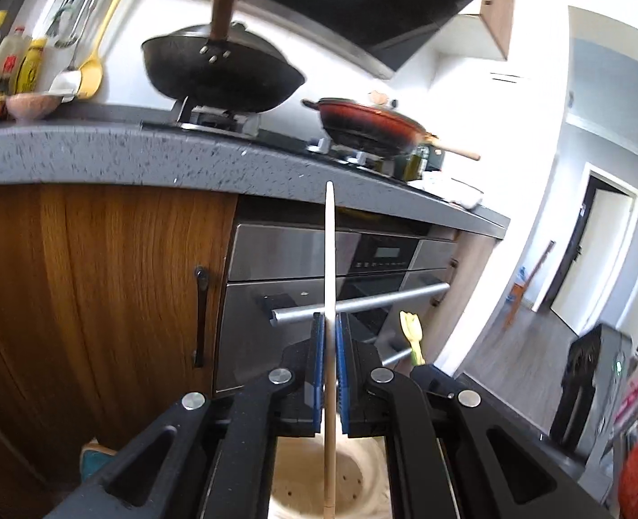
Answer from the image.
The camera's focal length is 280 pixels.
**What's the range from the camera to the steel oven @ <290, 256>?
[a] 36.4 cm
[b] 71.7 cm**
[a]

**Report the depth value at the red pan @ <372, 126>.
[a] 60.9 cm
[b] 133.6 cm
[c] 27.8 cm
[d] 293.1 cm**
[a]

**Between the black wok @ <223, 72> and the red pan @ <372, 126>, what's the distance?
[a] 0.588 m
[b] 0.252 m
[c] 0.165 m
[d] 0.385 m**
[d]

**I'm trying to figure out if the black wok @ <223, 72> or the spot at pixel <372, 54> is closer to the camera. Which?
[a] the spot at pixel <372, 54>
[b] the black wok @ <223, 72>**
[b]

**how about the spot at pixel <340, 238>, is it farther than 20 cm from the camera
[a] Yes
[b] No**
[a]

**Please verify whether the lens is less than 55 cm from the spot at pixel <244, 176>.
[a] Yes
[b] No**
[a]

